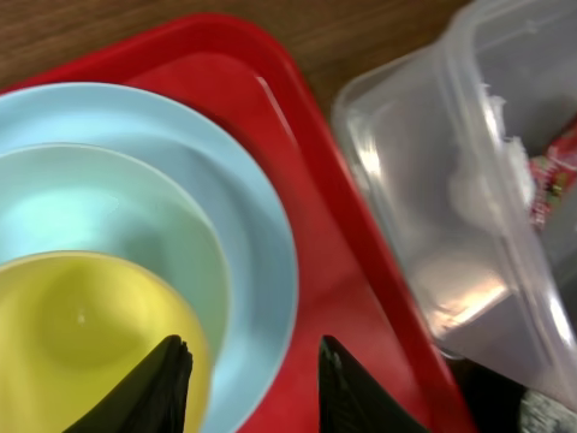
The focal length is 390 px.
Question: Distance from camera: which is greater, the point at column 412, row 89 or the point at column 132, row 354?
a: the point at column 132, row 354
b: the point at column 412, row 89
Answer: b

